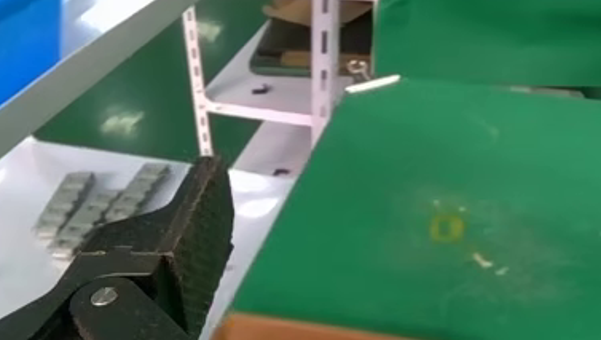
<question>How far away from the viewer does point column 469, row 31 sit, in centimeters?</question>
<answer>132.5 centimeters</answer>
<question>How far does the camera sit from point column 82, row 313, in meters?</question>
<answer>0.111 meters</answer>
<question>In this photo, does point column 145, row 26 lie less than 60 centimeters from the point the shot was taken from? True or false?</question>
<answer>true</answer>
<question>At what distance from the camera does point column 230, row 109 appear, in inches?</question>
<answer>70.1 inches</answer>
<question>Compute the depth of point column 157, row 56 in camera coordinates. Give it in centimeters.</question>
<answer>278.2 centimeters</answer>
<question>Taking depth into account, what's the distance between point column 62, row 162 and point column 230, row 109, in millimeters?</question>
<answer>811 millimeters</answer>
